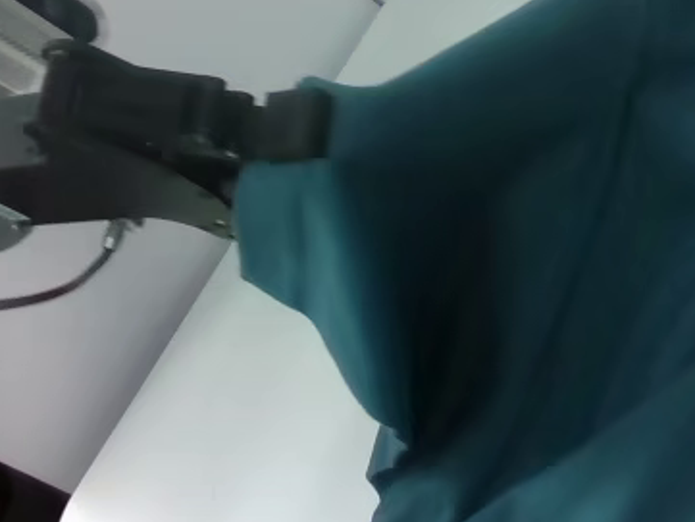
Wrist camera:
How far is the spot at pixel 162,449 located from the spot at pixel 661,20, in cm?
Roughly 44.2 cm
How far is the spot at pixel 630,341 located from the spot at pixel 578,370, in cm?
Roughly 2.2 cm
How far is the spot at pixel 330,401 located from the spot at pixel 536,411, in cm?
Roughly 19.5 cm
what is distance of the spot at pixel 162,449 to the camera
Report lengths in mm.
Roughly 735 mm
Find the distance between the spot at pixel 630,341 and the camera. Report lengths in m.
Roughly 0.368 m
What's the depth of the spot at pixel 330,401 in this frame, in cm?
Roughly 56.8 cm
